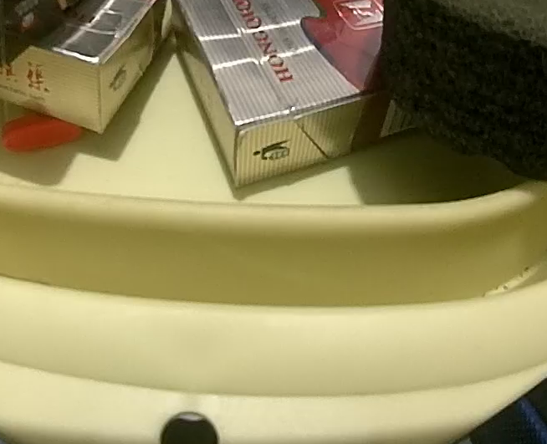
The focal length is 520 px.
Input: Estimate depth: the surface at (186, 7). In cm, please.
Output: About 11.7 centimetres.
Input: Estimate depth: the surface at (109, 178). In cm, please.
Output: About 11.1 centimetres.
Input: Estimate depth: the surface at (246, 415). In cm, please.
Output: About 5.9 centimetres.
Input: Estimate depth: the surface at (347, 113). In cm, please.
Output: About 10.8 centimetres.
